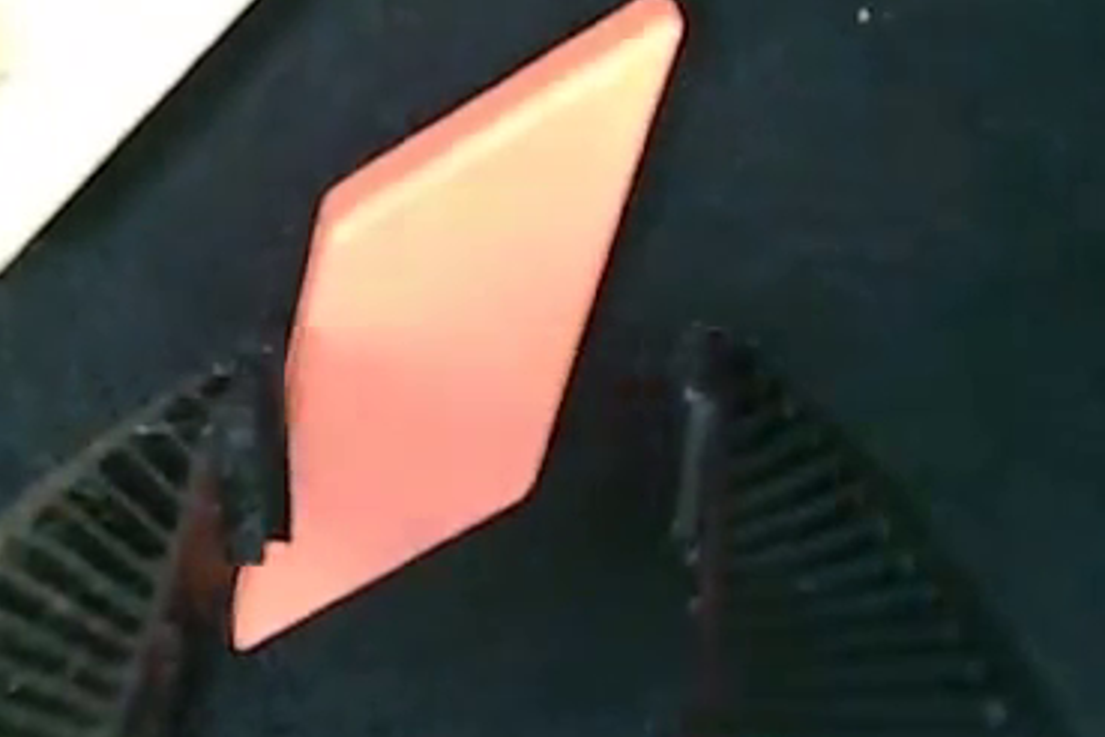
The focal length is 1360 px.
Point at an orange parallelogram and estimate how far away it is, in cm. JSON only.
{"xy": [465, 298], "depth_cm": 12.4}
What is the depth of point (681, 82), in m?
0.125
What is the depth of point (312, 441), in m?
0.129
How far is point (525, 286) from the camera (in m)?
0.123
